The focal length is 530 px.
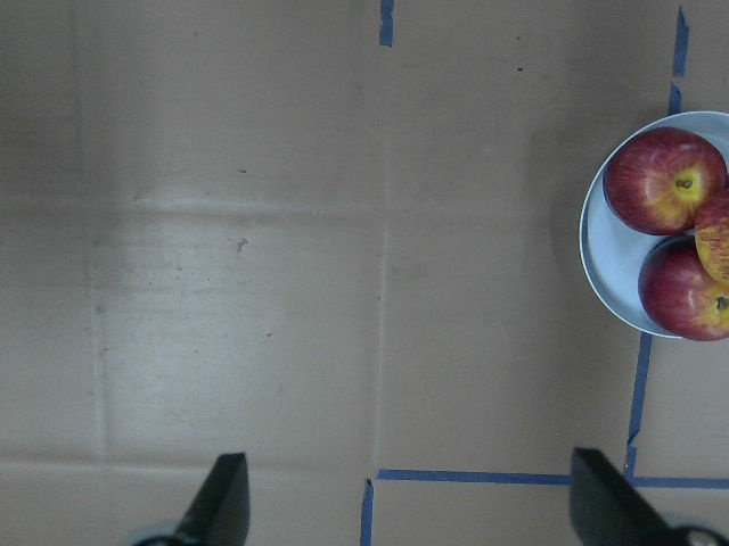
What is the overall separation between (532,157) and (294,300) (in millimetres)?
231

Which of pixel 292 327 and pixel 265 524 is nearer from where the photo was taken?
pixel 292 327

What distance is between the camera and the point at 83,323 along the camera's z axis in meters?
0.46

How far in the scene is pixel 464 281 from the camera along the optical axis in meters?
0.45

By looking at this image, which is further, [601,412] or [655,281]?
[601,412]

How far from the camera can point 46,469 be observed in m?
0.48

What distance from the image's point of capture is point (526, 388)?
0.47 metres

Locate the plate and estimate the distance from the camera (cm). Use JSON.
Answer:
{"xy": [594, 226], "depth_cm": 43.5}

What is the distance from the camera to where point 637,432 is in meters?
0.47

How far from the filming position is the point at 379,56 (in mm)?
419

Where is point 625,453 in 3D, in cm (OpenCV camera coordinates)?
(23.5, 16.2, 47.7)

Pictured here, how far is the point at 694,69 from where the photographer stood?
1.375 ft

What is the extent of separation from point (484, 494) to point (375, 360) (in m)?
0.16

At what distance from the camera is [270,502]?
1.600 ft

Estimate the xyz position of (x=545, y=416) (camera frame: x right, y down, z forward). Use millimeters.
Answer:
(160, 127, 471)

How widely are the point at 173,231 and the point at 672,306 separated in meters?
0.40

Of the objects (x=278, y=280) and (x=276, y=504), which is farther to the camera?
(x=276, y=504)

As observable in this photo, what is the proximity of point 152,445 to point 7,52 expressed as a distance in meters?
0.35
